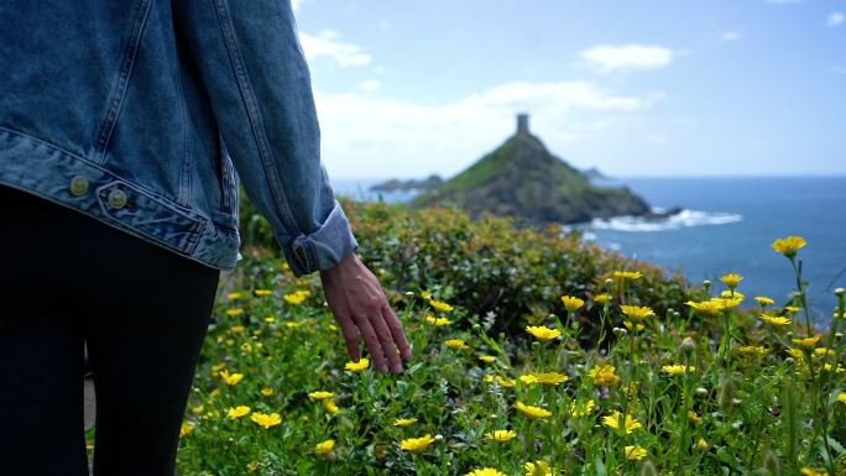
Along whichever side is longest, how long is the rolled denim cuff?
0.12 metres

